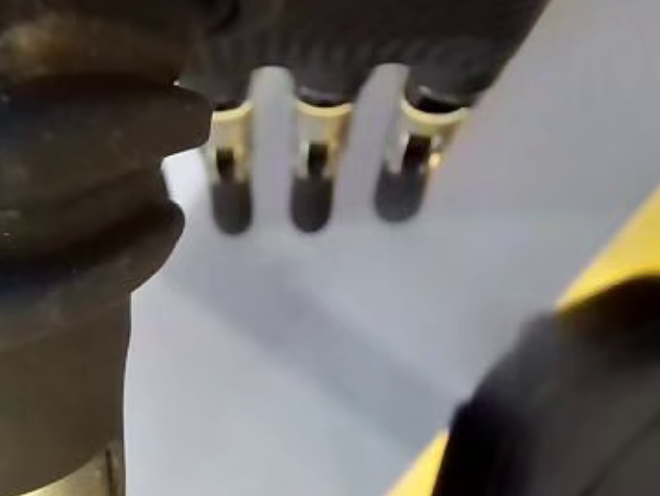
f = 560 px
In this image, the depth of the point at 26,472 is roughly 61 millimetres.
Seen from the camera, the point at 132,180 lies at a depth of 58 millimetres.
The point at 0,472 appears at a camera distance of 59 millimetres.
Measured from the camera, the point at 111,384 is 67 millimetres away.
